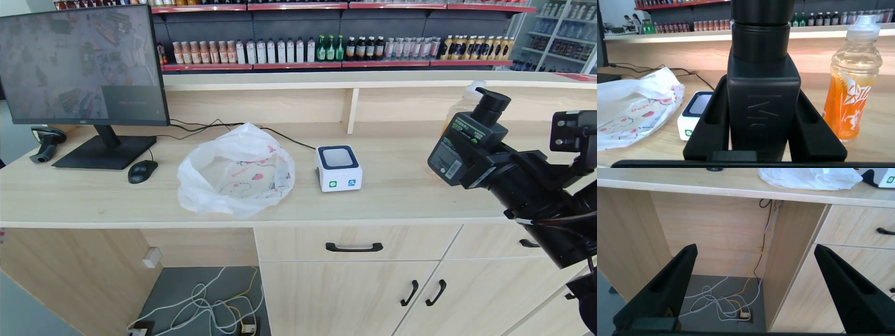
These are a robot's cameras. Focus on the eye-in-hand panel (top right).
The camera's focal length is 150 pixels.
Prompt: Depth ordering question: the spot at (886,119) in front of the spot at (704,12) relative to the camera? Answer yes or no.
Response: Yes.

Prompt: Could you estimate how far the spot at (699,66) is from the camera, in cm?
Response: 73.9 centimeters.

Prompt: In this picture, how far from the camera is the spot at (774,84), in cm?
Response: 7.2 centimeters.

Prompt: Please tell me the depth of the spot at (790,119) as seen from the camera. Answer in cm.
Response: 8.3 centimeters.

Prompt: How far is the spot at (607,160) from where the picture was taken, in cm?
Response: 29.3 centimeters.

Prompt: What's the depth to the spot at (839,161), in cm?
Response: 6.4 centimeters.

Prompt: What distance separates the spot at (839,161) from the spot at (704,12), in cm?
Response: 244.8 centimeters.

